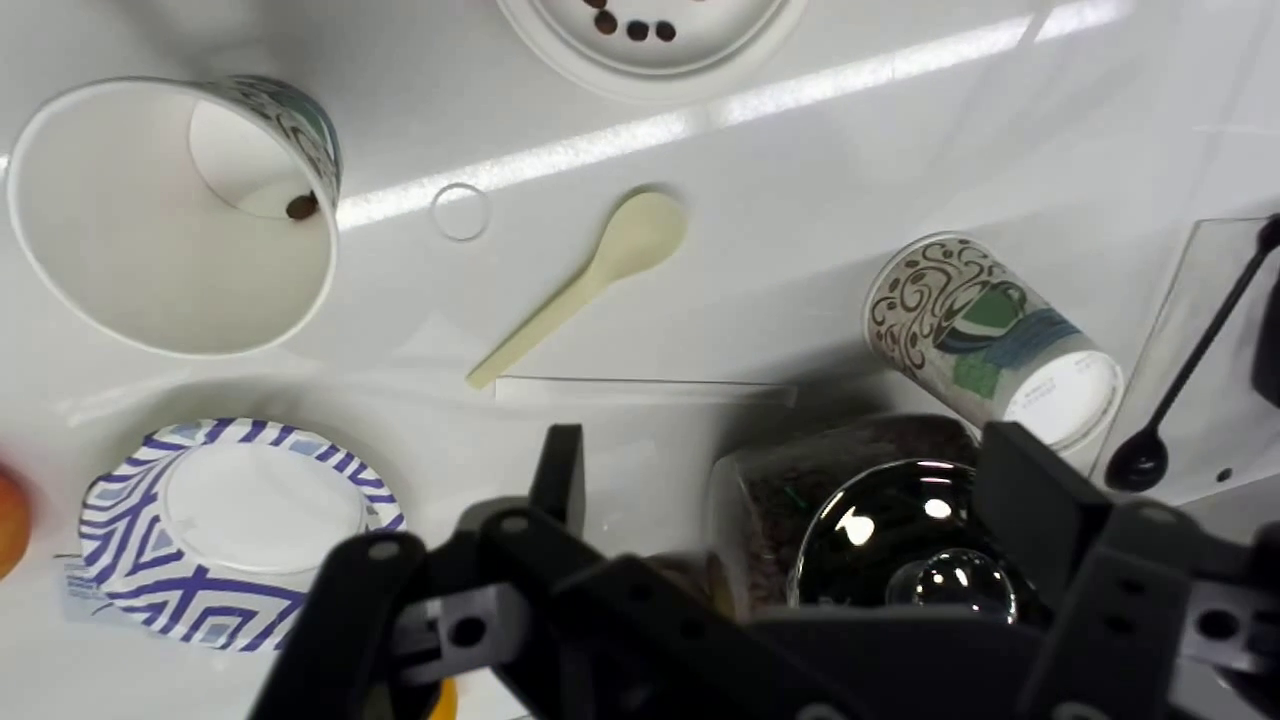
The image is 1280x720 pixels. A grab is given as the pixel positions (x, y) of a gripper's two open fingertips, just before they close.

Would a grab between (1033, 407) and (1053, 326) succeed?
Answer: No

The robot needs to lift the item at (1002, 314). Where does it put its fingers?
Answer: [[1002, 439], [1043, 281]]

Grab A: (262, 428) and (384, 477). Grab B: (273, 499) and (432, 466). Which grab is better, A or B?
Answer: B

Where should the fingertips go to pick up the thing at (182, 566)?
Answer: [[82, 459], [189, 489]]

